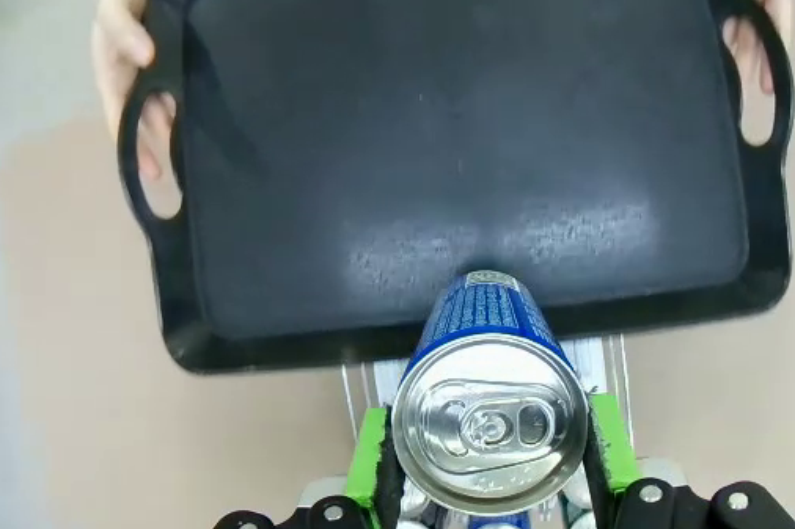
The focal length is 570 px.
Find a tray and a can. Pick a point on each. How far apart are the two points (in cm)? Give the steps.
Tray: at (428, 88), depth ~ 33.2 cm
Can: at (490, 402), depth ~ 13.2 cm
Offset across the image ~ 14.5 cm
Depth offset = 33.2 - 13.2 = 20.0 cm
Total distance = sqrt(offset across the image**2 + depth offset**2) = sqrt(14.5**2 + 20.0**2) = 24.7 cm
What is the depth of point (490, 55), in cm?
32.7
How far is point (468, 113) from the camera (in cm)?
33.1
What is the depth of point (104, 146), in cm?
55.5
